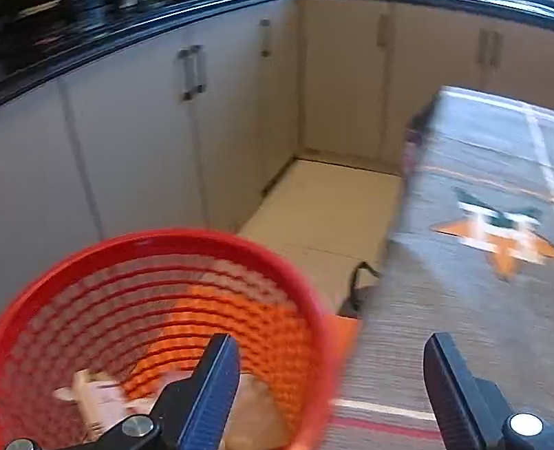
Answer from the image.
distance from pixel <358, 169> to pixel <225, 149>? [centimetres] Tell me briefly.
roughly 75.8 centimetres
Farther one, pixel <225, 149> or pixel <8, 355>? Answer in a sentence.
Pixel <225, 149>, it's more distant.
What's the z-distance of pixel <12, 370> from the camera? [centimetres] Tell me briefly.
Around 21.4 centimetres.
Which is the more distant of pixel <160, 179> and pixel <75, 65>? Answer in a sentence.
Pixel <160, 179> is more distant.
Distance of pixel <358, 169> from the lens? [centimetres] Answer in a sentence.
It's about 181.8 centimetres away.
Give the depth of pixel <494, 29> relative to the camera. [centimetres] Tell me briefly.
About 124.8 centimetres from the camera.
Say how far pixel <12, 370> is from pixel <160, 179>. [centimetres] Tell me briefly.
About 80.6 centimetres apart.
